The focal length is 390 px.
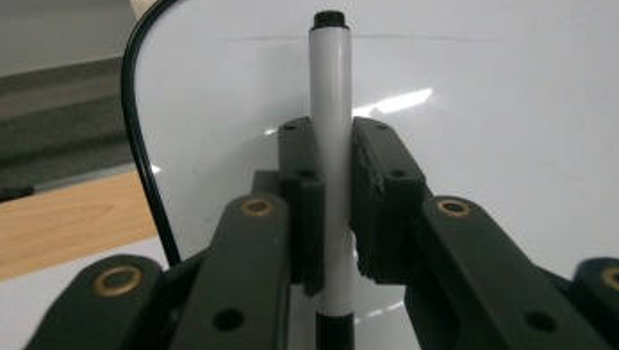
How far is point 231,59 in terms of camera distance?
0.354 feet

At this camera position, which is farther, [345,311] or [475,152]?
[475,152]

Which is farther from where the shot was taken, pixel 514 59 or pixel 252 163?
pixel 514 59

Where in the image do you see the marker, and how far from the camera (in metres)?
(330, 134), 0.098 metres

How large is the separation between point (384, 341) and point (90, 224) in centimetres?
29.7

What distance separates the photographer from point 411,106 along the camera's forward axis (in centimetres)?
12.5

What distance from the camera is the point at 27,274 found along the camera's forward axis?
283 millimetres

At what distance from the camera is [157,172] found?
3.94 inches

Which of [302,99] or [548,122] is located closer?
[302,99]

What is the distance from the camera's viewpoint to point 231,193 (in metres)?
0.106

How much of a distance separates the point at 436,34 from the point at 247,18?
6.3 cm

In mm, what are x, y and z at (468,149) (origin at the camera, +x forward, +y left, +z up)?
(131, -54, 9)

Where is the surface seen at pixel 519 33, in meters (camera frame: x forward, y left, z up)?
(0.140, -0.075, 0.051)

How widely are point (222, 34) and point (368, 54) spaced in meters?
0.045

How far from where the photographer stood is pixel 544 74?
143 millimetres

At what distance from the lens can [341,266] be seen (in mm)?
101

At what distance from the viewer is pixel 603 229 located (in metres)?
0.150

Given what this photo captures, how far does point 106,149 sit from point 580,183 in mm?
1222
